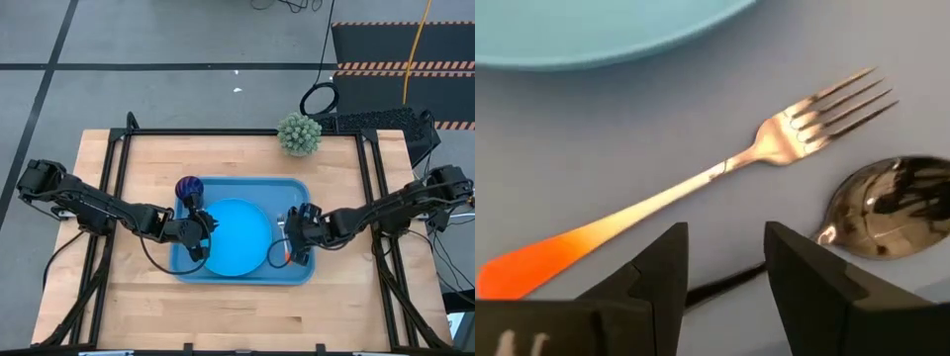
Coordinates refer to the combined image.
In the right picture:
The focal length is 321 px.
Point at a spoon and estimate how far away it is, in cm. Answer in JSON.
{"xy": [896, 198], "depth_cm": 12.5}
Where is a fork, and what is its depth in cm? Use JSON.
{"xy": [691, 185], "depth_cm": 12.9}
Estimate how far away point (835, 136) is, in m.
0.134
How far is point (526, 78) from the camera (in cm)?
13.4
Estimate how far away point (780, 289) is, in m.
0.089
